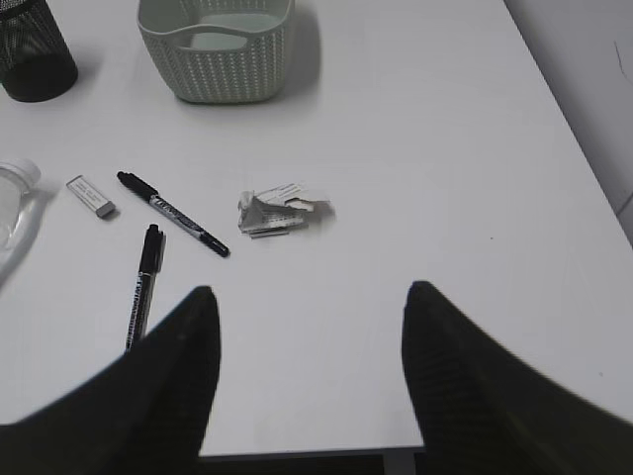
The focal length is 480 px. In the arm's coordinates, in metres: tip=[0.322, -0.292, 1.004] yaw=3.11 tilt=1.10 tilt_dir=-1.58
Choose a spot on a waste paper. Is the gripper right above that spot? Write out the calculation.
Waste paper: pixel (280, 211)
Spot straight below the gripper: below the picture
Error right in the picture: about -0.034 m
Error up in the picture: about 0.209 m
Picture right, in the arm's axes = (cos(yaw), sin(yaw)) = (cos(3.11), sin(3.11)) = (-1.000, 0.032)
Picture up, in the arm's axes = (-sin(yaw), cos(yaw)) = (-0.032, -1.000)
Move = error right * picture right + error up * picture up = -0.034 * (-1.000, 0.032) + 0.209 * (-0.032, -1.000) = (0.027, -0.210) m
Goal = tip + move = (0.322, -0.292) + (0.027, -0.210) = (0.349, -0.502) m
Distance to move = sqrt(0.027^2 + (-0.210)^2) = 0.212 m
Lined up (within 0.02 m)? 0.212 >= 0.02, so no
